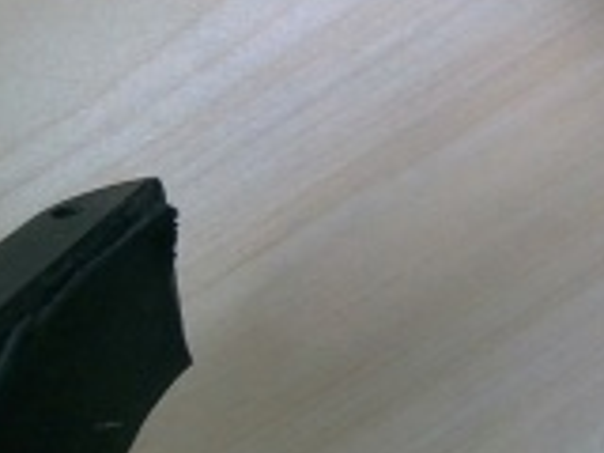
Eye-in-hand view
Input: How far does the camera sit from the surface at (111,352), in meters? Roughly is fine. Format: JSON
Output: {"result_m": 0.09}
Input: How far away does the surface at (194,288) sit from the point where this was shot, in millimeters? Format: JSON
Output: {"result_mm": 155}
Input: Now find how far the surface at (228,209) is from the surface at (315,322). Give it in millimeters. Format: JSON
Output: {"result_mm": 26}
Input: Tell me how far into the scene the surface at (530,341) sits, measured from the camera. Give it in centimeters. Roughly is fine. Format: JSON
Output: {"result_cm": 16}
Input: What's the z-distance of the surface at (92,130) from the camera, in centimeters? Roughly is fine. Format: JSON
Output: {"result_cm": 15}
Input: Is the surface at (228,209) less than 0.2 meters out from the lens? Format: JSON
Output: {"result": true}
